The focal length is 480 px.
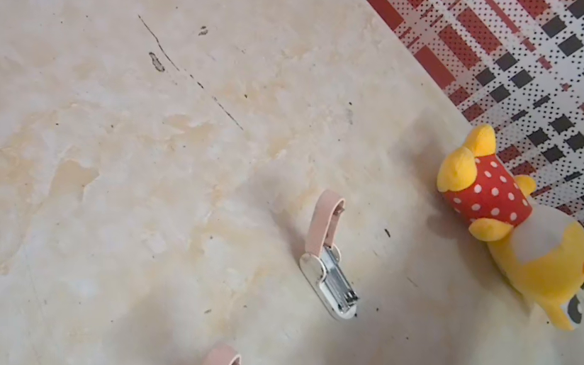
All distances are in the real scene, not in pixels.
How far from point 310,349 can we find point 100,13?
1.106 feet

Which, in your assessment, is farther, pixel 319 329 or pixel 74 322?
pixel 319 329

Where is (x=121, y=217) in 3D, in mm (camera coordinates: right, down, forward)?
(-133, 26, 356)

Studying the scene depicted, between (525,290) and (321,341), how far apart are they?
27.1cm

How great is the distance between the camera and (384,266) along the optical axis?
1.639 feet

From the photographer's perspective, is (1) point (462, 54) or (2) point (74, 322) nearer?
(2) point (74, 322)

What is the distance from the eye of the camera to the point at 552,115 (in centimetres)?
73.0

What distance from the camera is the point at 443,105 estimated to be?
0.697 metres

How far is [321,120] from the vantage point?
541 mm

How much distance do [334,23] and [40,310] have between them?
0.487 metres

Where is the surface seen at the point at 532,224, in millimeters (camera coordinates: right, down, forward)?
(249, 41, 560)

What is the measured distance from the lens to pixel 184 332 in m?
0.349

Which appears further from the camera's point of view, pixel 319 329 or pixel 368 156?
pixel 368 156

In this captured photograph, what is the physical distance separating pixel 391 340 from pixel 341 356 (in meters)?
0.063

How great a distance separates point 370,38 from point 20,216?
19.91 inches

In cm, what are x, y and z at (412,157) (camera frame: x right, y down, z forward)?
(13.7, -2.8, 60.3)

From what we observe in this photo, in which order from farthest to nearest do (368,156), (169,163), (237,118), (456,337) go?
(368,156), (456,337), (237,118), (169,163)

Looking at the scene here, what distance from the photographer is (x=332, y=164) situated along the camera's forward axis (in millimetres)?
520

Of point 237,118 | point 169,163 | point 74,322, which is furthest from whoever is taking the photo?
point 237,118

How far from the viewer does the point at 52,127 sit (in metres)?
0.352

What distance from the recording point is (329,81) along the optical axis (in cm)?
57.8

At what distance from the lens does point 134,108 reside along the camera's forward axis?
0.405m

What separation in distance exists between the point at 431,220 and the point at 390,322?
14.6cm
